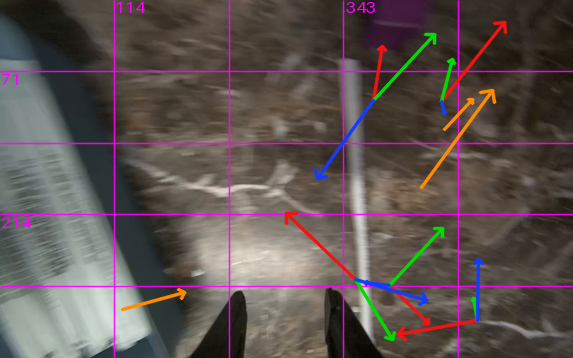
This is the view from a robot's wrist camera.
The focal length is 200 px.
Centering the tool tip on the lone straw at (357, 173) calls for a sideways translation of 59 mm to the right.
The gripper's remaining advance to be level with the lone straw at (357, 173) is 88 mm.
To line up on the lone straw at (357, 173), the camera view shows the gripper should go up.
